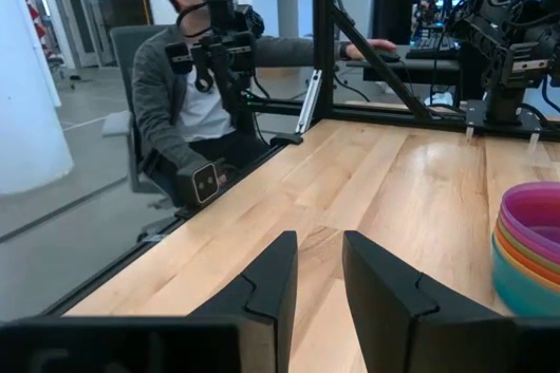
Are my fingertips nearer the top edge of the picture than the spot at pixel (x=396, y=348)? yes
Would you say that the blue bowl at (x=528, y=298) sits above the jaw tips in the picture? no
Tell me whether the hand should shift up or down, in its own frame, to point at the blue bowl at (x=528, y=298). down
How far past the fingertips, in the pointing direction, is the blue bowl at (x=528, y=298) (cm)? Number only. 11.8
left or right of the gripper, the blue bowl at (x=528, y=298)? right
